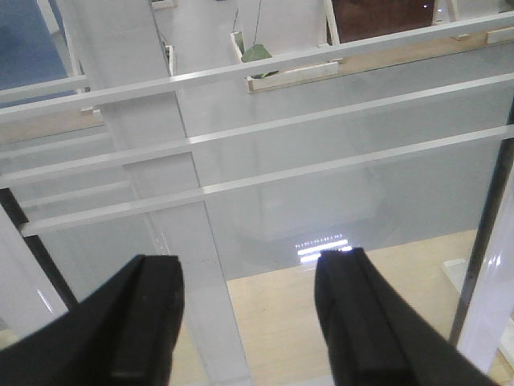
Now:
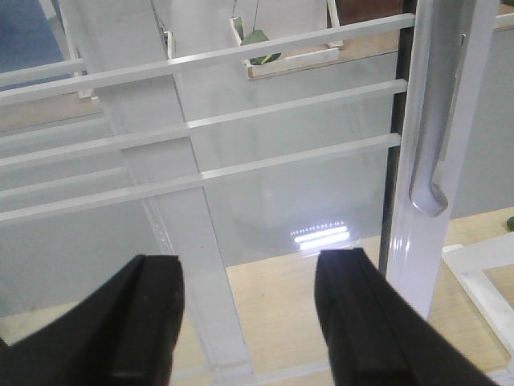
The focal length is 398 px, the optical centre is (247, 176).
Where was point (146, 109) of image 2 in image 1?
[148, 125]
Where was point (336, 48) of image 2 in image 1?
[336, 62]
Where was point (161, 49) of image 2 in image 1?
[162, 65]
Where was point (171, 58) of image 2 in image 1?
[173, 74]
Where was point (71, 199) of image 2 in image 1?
[72, 214]
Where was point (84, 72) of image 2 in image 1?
[87, 89]
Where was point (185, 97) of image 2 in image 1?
[186, 113]
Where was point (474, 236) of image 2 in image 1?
hidden
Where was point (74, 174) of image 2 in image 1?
[75, 189]
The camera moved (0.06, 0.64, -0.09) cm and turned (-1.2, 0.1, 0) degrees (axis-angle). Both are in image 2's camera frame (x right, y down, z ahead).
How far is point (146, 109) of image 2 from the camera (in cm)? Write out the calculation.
Same point in image 1: (148, 125)
Lens distortion: small
Without the rotation = (148, 125) rotated by (1.2, -0.1, 0) degrees = (147, 116)
Parallax in y = 116 − 109 = 7 px, too small to triangulate
Estimated depth ≈ 38.3 cm
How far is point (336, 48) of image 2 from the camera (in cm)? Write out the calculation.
Same point in image 1: (336, 62)
Lens distortion: small
Without the rotation = (336, 62) rotated by (1.2, -0.1, 0) degrees = (336, 53)
Parallax in y = 53 − 48 = 5 px, too small to triangulate
Estimated depth ≈ 36.9 cm
